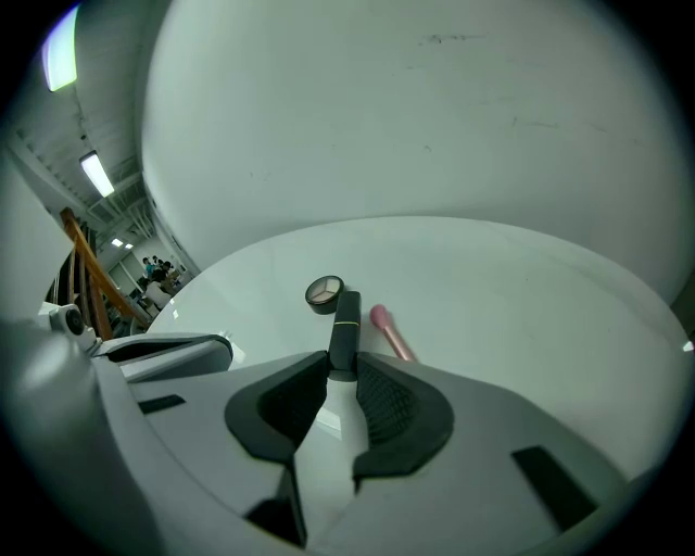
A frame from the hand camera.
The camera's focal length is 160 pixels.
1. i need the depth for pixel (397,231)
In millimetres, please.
279 millimetres.
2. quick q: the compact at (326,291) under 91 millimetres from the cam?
No.
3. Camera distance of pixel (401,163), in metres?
0.267 metres.
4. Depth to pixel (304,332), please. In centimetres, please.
16.9 centimetres.
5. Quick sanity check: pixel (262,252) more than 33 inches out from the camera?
No.
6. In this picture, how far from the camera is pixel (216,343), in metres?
0.087 metres.
